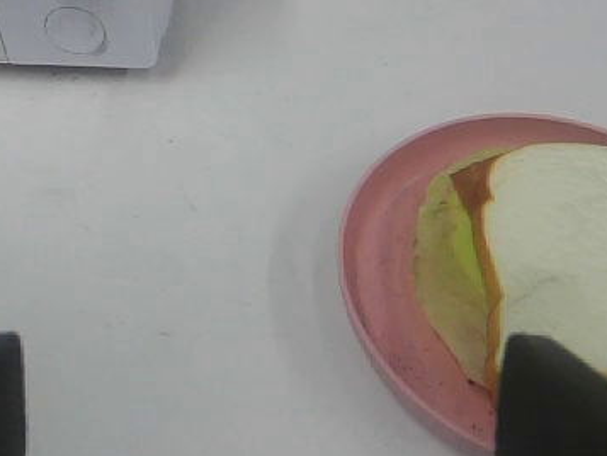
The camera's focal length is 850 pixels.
Carrying the pink plate at (403,344) to the round button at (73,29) means a horizontal move to the left in the frame.
The pink plate at (403,344) is the target; the vertical direction the round button needs to travel in the image is down.
